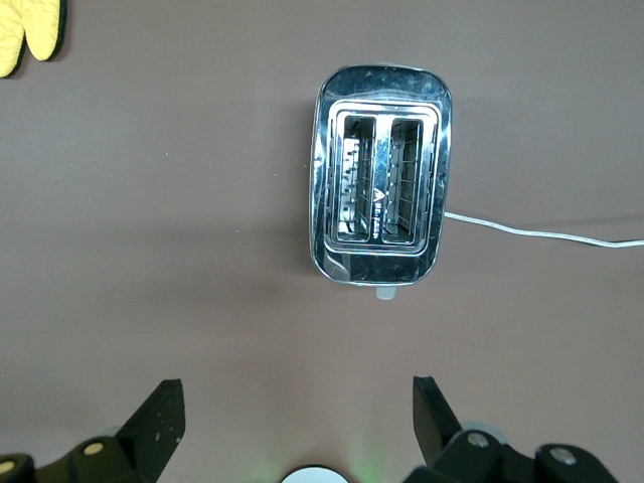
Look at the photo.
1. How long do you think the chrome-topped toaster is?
24.5 centimeters.
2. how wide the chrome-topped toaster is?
15.7 centimeters.
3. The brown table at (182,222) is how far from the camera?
62.5 centimeters.
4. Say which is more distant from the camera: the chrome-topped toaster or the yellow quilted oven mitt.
The yellow quilted oven mitt.
